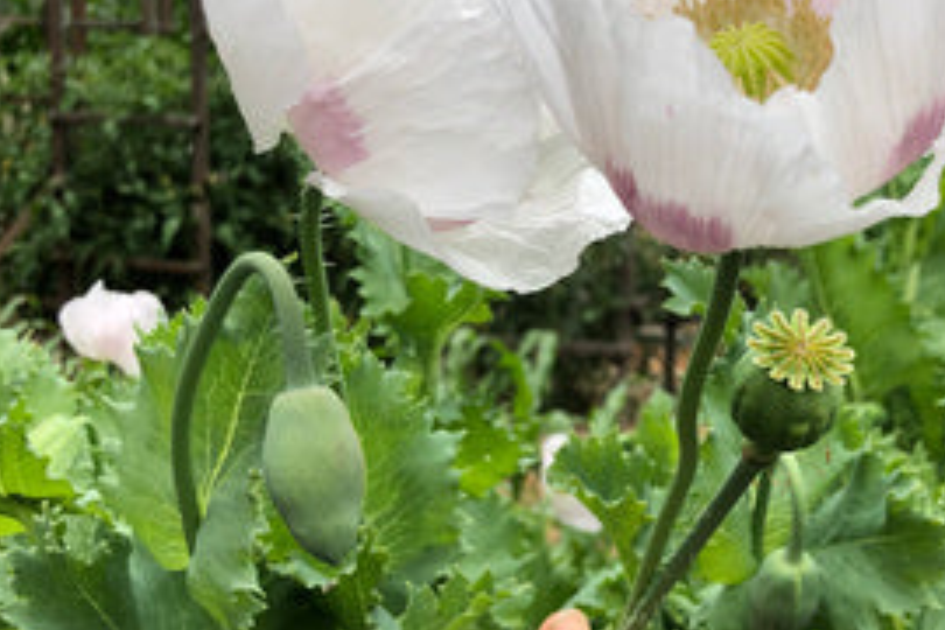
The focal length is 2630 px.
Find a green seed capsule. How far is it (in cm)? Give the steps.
Position in the image: (316, 470)
Edges: (299, 390), (334, 565)
Size in the image = √((334 - 299)² + (565 - 390)²) = 178 px
Physical size ≈ 3.5 cm
Depth = focal length × physical size / size in the image = 2630 × 3.5 / 178 = 51.7 cm
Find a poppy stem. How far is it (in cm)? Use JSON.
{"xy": [687, 432], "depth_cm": 52.3}
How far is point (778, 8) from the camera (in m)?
0.517
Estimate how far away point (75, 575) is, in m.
0.597
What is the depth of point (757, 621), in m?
0.696
